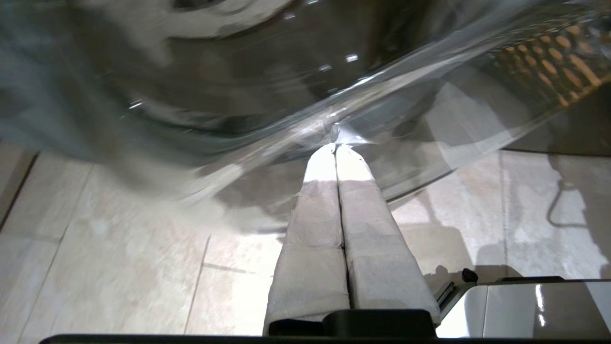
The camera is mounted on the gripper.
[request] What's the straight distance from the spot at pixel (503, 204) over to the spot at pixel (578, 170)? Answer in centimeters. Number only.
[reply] 21.6
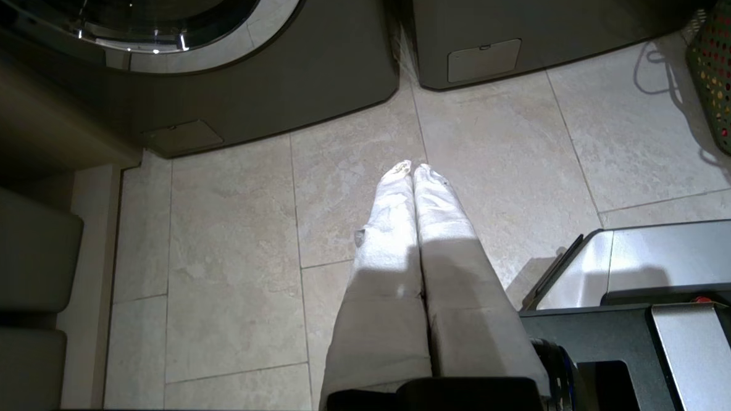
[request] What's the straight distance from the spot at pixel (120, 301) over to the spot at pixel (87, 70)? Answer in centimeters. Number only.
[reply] 58.2
